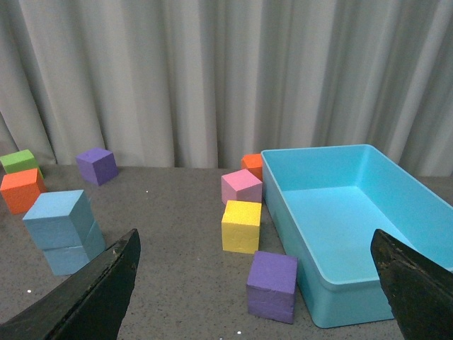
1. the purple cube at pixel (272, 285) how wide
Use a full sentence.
A gripper closing on the purple cube at pixel (272, 285) needs an opening of about 5.8 cm.
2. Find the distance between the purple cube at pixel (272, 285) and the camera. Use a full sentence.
The photo places the purple cube at pixel (272, 285) at a depth of 33.9 cm.
